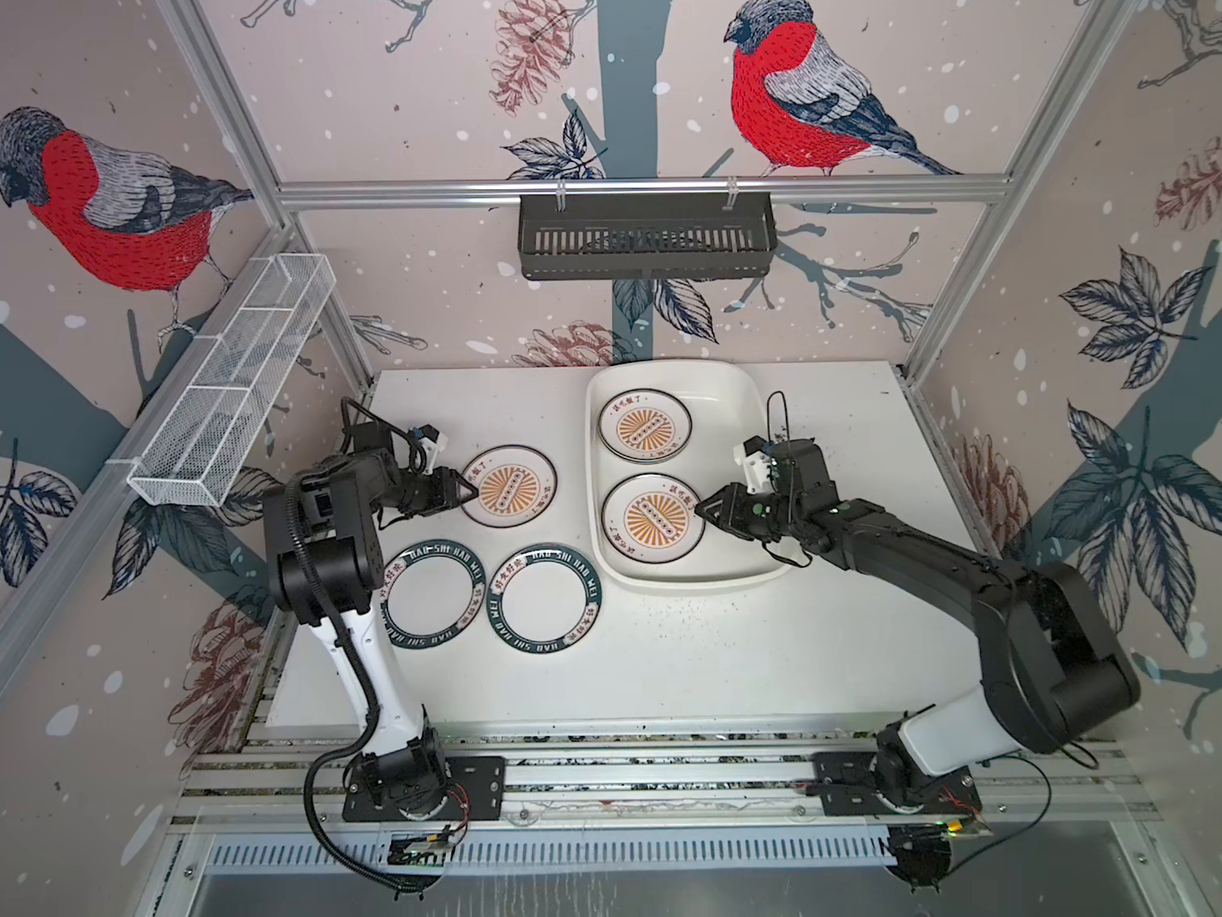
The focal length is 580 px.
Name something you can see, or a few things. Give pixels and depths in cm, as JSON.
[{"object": "black hanging wire basket", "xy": [559, 237], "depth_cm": 95.6}, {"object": "aluminium frame top bar", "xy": [291, 192], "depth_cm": 94.4}]
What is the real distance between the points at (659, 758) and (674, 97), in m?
0.952
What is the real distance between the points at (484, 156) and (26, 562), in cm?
76.8
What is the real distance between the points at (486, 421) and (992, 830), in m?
0.976
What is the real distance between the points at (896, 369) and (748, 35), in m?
0.745
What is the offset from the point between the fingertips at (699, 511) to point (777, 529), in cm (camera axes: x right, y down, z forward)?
8.3, 0.5, -12.9
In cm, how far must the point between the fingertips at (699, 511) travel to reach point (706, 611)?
15.9
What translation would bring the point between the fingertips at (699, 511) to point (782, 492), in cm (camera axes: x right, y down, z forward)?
8.3, -4.8, -15.6
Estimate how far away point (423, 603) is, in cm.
90.9
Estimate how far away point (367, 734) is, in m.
0.624
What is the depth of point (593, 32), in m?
0.806
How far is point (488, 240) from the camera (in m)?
1.025
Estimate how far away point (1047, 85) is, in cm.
83.8
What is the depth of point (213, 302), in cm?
83.9
